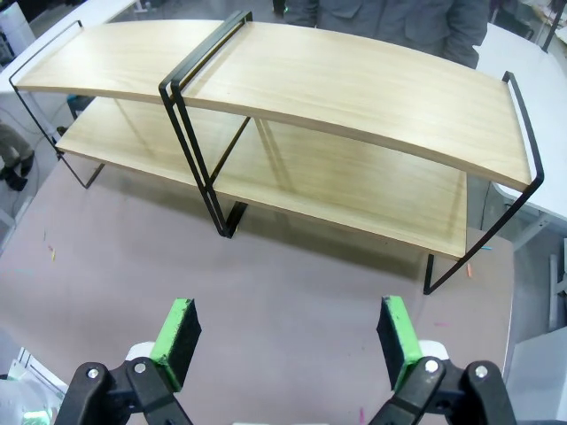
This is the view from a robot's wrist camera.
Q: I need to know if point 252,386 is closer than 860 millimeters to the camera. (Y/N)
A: Y
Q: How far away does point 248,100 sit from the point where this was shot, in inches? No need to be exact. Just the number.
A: 13
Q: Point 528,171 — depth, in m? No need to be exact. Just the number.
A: 0.27
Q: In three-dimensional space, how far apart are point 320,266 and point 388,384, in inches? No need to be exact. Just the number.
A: 10
